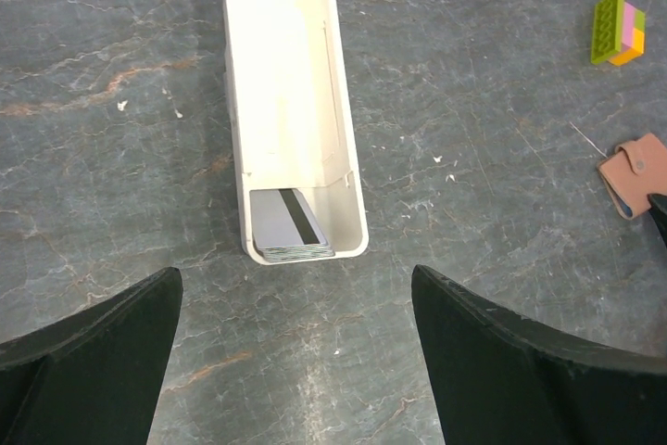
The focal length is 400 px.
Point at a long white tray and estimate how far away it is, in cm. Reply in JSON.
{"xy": [286, 90], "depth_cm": 38.7}
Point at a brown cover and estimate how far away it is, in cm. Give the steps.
Pixel: (641, 171)
Edge pixels: (619, 144), (653, 192)
Apparent size = √((653 - 619)² + (192 - 144)²) = 59 px
True size ≈ 7.2 cm
Distance = focal length × true size / apparent size = 400 × 7.2 / 59 = 48.8 cm
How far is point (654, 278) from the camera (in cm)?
49.3
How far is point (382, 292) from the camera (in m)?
0.385
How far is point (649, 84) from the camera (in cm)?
55.2
